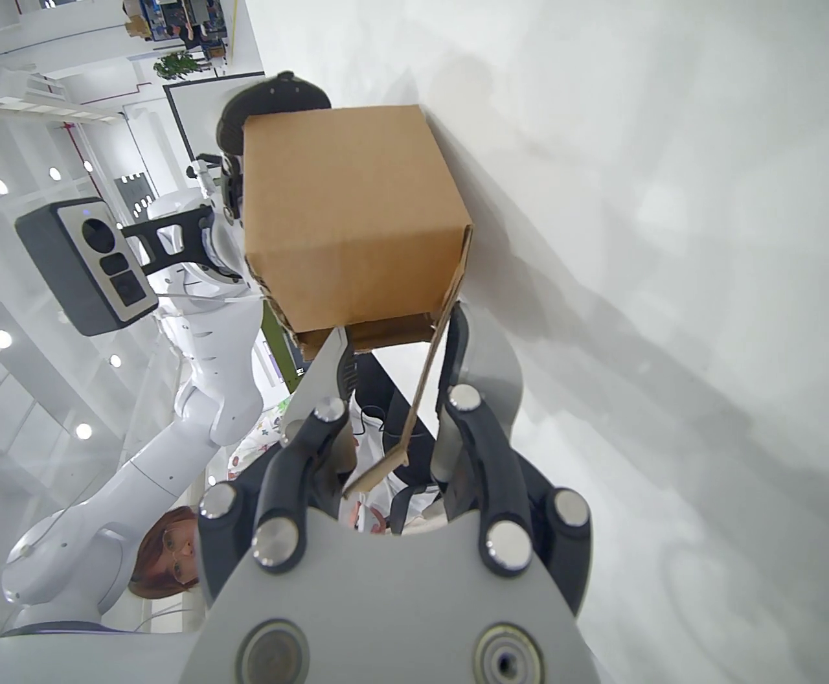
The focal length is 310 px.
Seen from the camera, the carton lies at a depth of 0.104 metres.
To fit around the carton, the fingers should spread 0.074 metres.
